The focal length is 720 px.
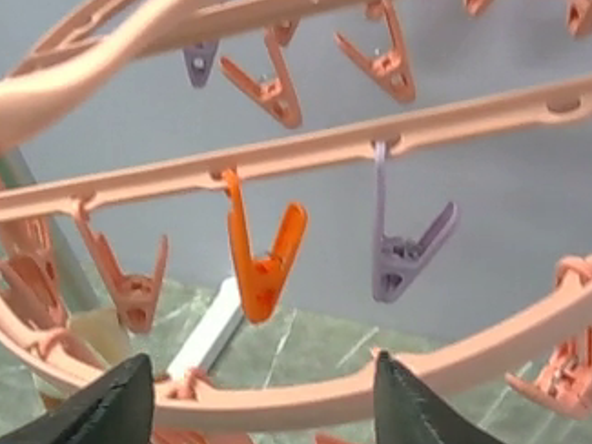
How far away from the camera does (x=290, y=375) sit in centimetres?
69.1

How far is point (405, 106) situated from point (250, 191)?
0.197 metres

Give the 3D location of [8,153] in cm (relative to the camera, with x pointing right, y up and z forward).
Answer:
(-14.2, 3.3, 35.4)

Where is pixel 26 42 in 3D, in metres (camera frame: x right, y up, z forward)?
(-0.256, 0.169, 0.691)

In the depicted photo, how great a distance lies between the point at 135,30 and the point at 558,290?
7.57 inches

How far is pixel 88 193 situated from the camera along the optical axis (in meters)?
0.293

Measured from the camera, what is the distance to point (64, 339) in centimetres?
25.4

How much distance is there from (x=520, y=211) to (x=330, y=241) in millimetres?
183

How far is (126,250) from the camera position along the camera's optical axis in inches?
33.30

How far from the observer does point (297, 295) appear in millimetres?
746

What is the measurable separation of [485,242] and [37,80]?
394 mm

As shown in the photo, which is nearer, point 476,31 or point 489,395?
point 476,31

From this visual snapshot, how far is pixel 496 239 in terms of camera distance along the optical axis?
0.586 meters

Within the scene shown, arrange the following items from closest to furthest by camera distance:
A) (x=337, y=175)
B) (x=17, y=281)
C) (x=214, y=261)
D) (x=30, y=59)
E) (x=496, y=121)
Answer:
(x=496, y=121) < (x=17, y=281) < (x=30, y=59) < (x=337, y=175) < (x=214, y=261)

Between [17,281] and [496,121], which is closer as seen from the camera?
[496,121]

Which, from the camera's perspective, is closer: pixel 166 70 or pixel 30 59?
pixel 30 59

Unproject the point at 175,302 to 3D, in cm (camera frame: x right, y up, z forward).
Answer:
(-13.6, -9.2, 80.2)

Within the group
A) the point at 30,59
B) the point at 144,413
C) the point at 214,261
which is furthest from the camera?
the point at 214,261

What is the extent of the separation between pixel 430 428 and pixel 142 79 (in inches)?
23.49

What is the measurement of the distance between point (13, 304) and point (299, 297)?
48.0cm

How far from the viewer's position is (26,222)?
0.305 meters

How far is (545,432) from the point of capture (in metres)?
0.589

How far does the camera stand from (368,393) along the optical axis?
0.650ft
